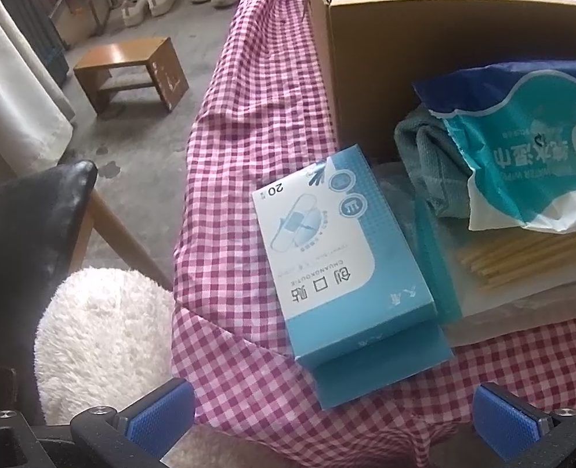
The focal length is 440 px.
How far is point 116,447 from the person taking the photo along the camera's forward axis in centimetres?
7.4

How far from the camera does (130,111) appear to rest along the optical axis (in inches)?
45.39

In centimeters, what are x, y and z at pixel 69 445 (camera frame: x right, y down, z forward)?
(-4.9, 4.4, 7.9)

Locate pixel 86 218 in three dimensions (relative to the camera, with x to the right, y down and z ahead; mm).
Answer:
(-203, -20, 405)

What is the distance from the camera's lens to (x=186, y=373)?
212 mm

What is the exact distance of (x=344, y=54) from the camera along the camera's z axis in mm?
209

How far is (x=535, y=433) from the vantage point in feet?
0.26

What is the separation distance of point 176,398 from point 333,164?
0.16 meters

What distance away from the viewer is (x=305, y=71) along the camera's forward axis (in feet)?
1.11

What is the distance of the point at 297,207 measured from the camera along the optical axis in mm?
230

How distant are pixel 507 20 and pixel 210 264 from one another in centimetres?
21.0

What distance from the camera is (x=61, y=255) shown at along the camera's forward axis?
35.7cm

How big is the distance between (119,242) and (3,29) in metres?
0.82

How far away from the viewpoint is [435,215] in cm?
21.4

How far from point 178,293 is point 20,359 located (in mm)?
176

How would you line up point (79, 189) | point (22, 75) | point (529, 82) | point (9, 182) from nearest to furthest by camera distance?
1. point (529, 82)
2. point (79, 189)
3. point (9, 182)
4. point (22, 75)

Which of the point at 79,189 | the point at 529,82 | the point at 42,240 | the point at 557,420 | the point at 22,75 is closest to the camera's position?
the point at 557,420

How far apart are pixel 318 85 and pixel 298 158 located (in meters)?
0.08

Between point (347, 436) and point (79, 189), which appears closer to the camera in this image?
point (347, 436)

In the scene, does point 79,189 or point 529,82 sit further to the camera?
point 79,189

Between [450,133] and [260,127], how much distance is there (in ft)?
0.54

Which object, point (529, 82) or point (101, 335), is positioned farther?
point (101, 335)

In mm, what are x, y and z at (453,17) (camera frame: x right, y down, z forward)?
(79, -112, 188)
